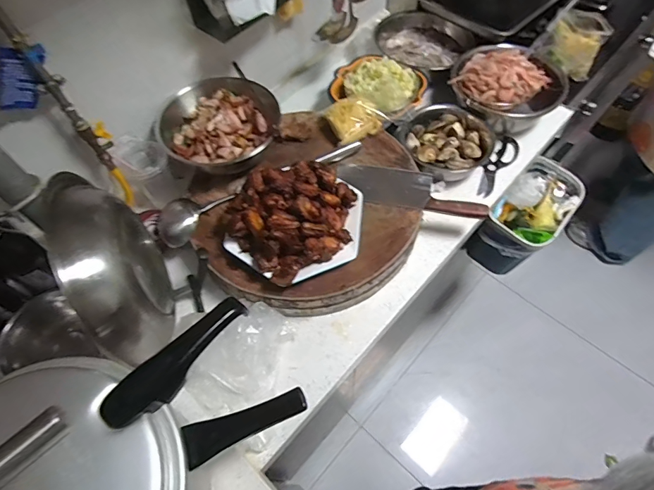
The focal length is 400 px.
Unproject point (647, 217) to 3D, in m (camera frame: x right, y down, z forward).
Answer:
(1.112, -0.094, 1.391)

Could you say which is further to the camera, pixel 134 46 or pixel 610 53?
pixel 610 53

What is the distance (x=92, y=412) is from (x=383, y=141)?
705 mm

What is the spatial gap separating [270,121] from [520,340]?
4.121ft

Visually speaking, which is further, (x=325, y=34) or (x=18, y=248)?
(x=325, y=34)

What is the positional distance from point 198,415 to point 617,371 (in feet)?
4.962

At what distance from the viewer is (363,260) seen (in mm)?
724

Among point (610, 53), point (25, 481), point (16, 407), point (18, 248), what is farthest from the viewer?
point (610, 53)

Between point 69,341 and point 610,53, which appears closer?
point 69,341

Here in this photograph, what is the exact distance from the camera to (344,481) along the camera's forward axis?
1314 mm

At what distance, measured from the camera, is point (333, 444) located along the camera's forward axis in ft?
4.440

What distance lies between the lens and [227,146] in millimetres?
784

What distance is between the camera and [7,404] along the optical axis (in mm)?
456

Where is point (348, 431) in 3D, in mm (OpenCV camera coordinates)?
(74, 647, 1386)

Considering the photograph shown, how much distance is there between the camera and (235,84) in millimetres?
828

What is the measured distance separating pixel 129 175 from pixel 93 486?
1.911 feet

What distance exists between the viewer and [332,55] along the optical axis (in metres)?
1.103

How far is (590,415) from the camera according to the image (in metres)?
1.379

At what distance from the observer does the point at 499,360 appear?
4.891ft

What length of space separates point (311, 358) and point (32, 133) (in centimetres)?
61.0

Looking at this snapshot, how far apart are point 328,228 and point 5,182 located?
47.0 centimetres

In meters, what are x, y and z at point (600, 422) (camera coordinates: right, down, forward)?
(0.935, 0.605, 1.368)

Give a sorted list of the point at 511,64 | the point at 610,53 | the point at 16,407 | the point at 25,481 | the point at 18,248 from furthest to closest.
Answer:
the point at 610,53
the point at 511,64
the point at 18,248
the point at 16,407
the point at 25,481
